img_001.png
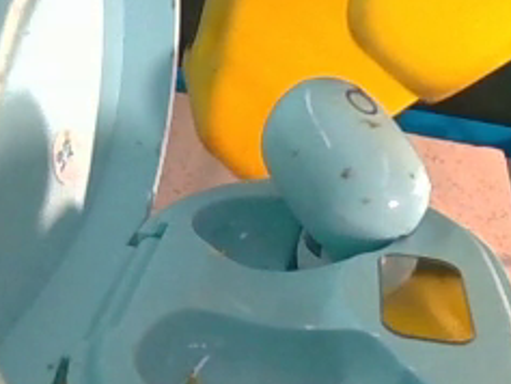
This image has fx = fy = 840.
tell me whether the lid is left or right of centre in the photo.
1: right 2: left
2
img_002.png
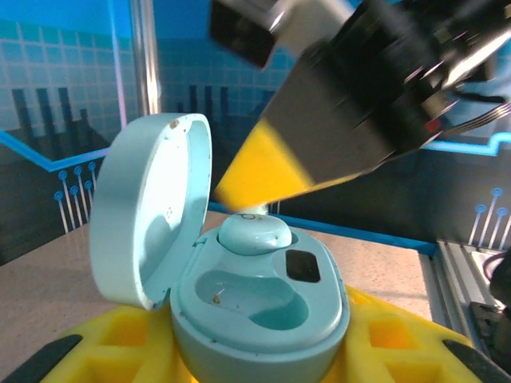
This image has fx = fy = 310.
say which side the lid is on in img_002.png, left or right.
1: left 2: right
1
